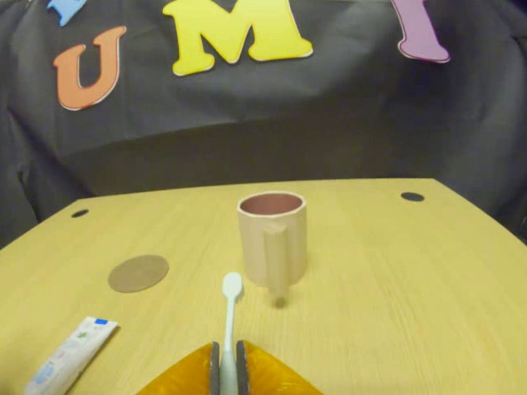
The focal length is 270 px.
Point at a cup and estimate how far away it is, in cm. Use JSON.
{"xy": [268, 256], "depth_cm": 23.5}
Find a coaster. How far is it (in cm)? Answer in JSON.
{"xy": [139, 273], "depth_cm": 34.8}
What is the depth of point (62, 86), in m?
0.629
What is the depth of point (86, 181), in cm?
78.2
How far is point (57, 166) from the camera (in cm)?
76.7
